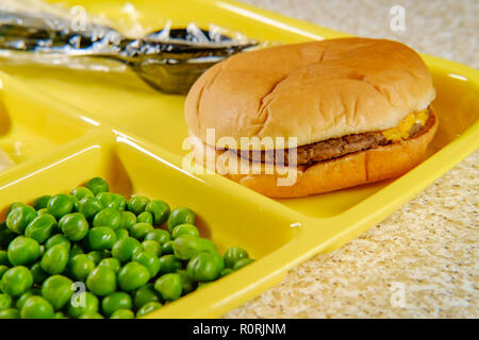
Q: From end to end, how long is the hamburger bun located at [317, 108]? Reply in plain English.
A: The real-world length of the hamburger bun located at [317, 108] comes to approximately 9.5 cm.
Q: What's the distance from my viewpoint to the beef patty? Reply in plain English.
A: Looking through the camera, the beef patty is about 34.9 cm away.
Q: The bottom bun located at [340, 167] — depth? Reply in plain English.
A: The range from the camera to the bottom bun located at [340, 167] is 35.0 cm.
